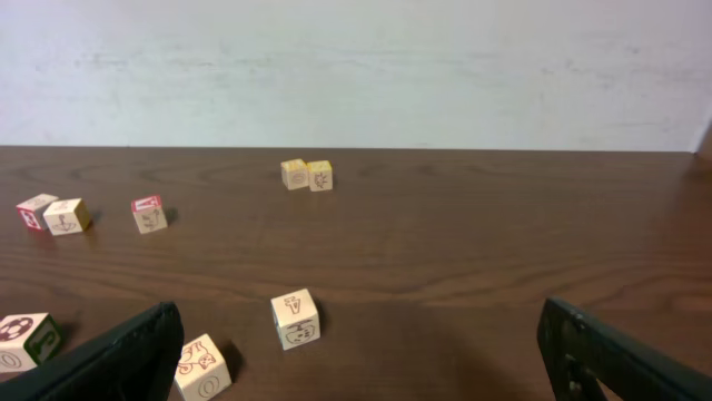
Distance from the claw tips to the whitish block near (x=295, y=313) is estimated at 192 millimeters.
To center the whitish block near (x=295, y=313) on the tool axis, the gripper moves 44 millimeters to the left and 122 millimeters down.
